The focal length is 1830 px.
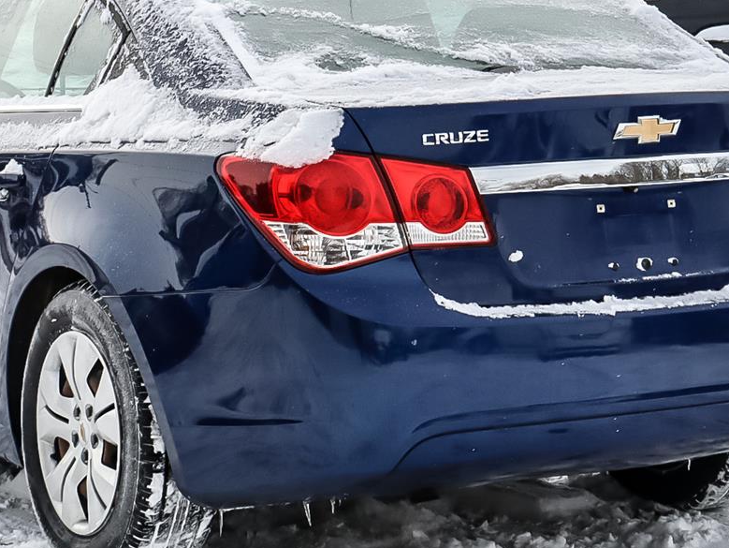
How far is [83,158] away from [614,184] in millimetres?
1204

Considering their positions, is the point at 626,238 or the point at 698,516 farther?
the point at 698,516

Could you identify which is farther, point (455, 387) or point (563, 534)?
point (563, 534)

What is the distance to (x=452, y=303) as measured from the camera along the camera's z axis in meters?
3.61

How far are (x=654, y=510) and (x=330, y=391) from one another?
4.86 feet

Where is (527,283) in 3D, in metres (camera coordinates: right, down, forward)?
(0.33, 0.02, 3.67)

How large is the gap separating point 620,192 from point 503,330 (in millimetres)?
398

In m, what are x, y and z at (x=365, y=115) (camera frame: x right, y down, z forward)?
(0.00, -0.32, 3.64)

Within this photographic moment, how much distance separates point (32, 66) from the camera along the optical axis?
4.59 metres

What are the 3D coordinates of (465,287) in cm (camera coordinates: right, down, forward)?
(20, 3, 363)

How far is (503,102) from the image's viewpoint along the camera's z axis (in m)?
3.72

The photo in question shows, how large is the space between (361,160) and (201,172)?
1.21 feet

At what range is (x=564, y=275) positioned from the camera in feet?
12.2

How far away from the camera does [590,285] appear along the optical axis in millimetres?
3718

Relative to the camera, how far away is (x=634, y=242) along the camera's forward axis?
3768 mm

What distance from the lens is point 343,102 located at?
3687 millimetres

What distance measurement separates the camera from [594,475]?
521cm

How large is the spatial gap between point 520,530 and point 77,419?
45.5 inches

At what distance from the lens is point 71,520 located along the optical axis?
420cm

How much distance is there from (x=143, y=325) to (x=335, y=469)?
1.72ft
